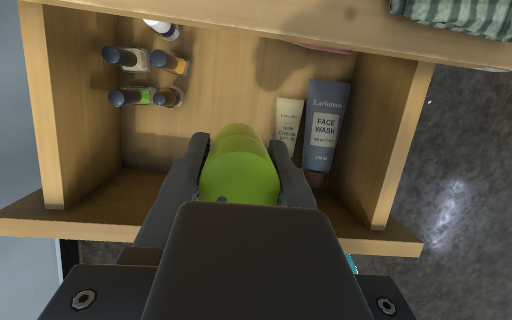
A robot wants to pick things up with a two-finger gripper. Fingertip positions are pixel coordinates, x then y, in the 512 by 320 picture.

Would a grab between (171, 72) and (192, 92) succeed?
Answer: No

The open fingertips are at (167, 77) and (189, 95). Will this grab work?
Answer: No

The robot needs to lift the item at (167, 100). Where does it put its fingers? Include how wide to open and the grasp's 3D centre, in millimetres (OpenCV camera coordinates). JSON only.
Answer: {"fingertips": [[166, 80], [175, 114]], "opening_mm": 38, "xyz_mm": [-98, -71, 280]}

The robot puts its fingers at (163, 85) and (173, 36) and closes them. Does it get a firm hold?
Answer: Yes

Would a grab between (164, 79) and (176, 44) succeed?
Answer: Yes

